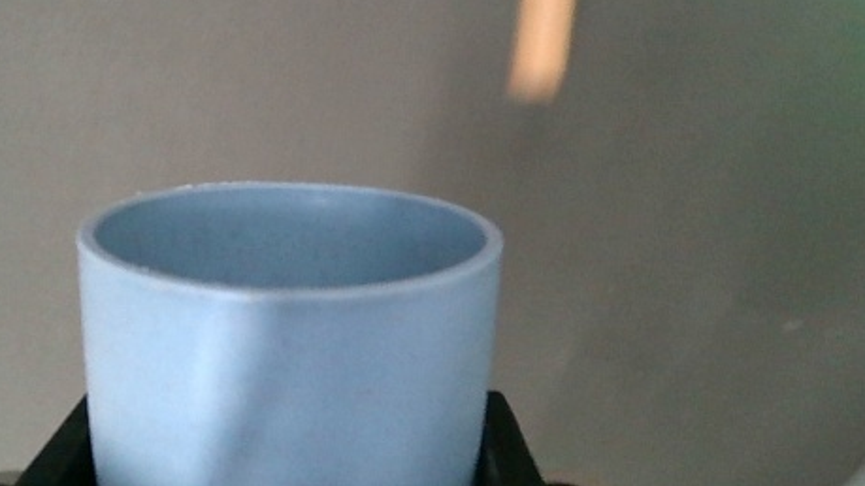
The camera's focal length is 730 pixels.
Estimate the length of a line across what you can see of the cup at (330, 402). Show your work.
Physical size ≈ 6.6 cm
Opposite edges: (89, 402), (483, 402)
Apparent size = 483 - 89 = 394 px
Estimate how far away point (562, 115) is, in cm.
52.8
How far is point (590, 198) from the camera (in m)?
0.568
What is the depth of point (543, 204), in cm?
57.1
